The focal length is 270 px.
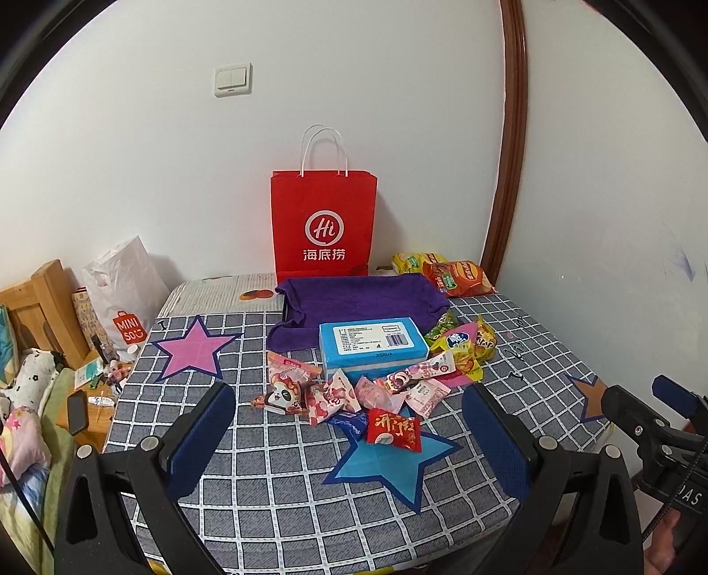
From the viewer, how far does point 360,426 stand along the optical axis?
12.17 inches

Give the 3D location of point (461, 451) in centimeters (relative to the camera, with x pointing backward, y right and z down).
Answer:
(-29.3, 14.3, 18.4)

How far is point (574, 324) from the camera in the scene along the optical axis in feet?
1.818

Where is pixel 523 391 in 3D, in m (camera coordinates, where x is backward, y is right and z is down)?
(-0.374, 0.291, 0.140)

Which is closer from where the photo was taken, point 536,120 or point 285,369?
point 285,369

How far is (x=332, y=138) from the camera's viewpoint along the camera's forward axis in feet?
1.861

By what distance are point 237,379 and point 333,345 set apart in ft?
0.530

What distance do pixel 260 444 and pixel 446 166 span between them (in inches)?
30.75

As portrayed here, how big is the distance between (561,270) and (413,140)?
21.24 inches

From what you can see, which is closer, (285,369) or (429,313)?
(285,369)

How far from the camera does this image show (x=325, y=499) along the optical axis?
0.239 metres

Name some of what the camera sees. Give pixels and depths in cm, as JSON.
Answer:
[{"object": "red paper bag", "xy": [324, 228], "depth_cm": 57.6}, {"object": "blue box", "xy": [373, 342], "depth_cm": 39.8}, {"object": "checked tablecloth", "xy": [283, 478], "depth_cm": 25.7}, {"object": "purple cloth-lined tray", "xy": [361, 297], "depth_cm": 62.1}, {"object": "red packet", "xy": [394, 430], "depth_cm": 29.9}, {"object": "white Miniso bag", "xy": [120, 292], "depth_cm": 47.4}]

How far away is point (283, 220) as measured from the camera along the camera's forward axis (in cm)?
54.8

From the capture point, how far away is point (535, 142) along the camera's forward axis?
558mm

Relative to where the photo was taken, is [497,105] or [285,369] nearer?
[285,369]

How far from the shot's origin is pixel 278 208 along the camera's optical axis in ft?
1.737

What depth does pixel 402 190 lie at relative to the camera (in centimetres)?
68.4

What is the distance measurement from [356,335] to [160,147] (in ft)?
2.117
